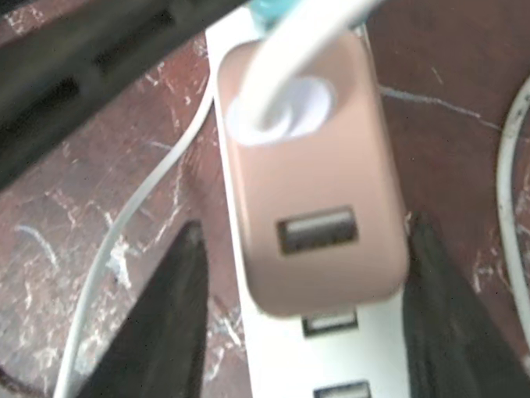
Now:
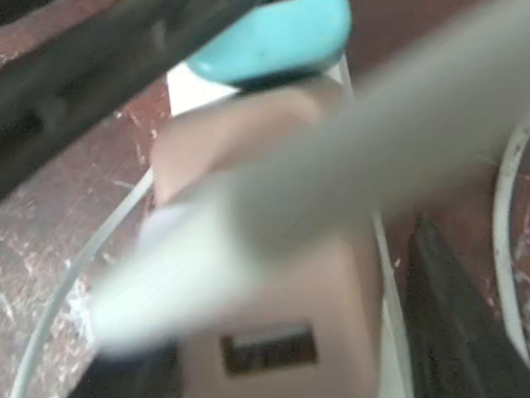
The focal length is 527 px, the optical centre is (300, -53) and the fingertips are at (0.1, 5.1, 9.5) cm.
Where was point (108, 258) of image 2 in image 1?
[148, 214]
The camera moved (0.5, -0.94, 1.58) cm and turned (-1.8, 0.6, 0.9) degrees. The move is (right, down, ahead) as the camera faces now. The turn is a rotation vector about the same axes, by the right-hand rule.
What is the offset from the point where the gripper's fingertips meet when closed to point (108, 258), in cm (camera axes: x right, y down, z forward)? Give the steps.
Same point in image 1: (148, 214)
Lens distortion: small
Without the rotation = (148, 214) rotated by (1.8, -0.6, -0.9) degrees = (148, 197)
Parallax in y = 197 - 258 = -61 px
Pixels from centre = 197 - (-53) = 250 px
Depth = (focal length * move down - pixels from centre * move ahead) / parallax = (527 * (-0.94) - 250 * 1.58) / (-61) = (-495.38 - 395) / (-61) = -890.38 / (-61) = 14.6 cm
Right of the camera: about -5.3 cm
Down from the camera: about 8.0 cm
From the fingertips = (right, down, depth) - fingertips = (-5.3, 8.0, 14.6) - (0.1, 5.1, 9.5) = (-5.4, 2.9, 5.1) cm
Between the fingers? no
